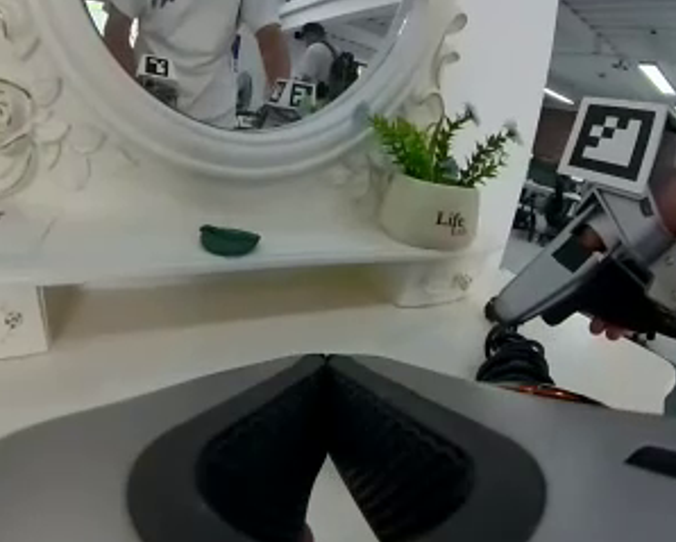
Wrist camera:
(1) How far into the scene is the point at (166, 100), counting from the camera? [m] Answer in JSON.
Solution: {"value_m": 0.301}
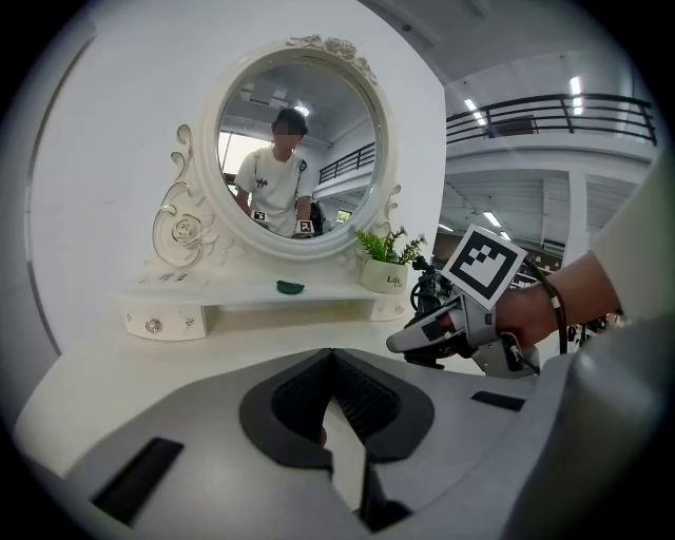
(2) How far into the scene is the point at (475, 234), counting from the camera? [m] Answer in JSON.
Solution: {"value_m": 0.127}
